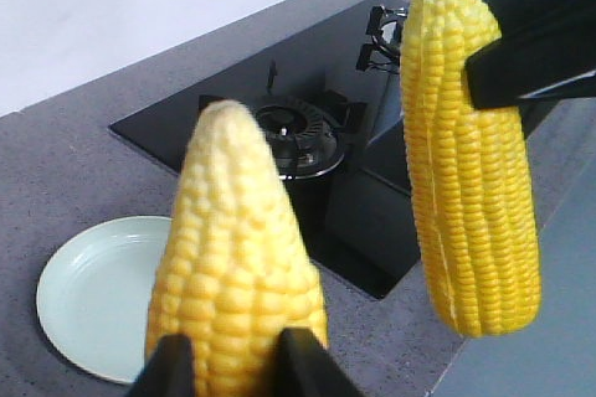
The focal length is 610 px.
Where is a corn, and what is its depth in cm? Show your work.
Location: (239, 281)
Edge pixels: (148, 321), (325, 321)
Size in the image = 325 - 148 = 177 px
Actual size ~ 3.5 cm
Depth = focal length * actual size / size in the image = 610 * 3.5 / 177 = 12.1 cm
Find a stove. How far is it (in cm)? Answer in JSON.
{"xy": [322, 89], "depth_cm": 89.0}
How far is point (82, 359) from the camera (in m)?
0.510
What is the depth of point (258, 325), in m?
0.110
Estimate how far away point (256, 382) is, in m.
0.094
